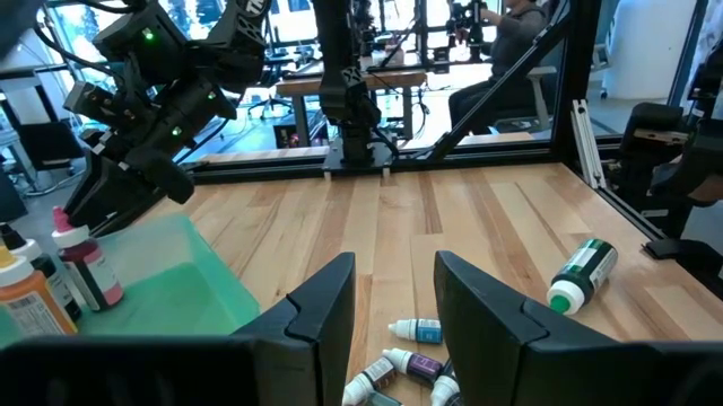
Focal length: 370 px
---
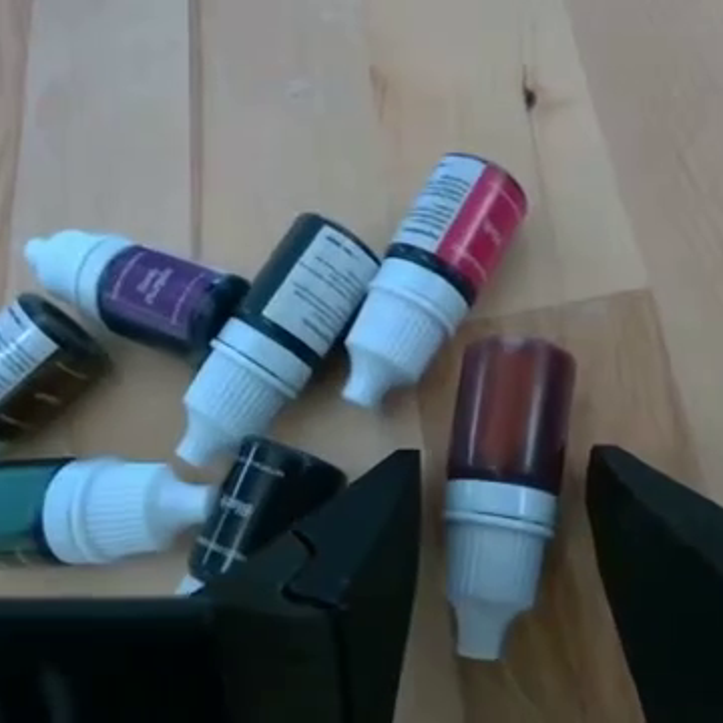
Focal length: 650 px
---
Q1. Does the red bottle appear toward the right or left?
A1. Right.

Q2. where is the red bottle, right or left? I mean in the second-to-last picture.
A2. Left.

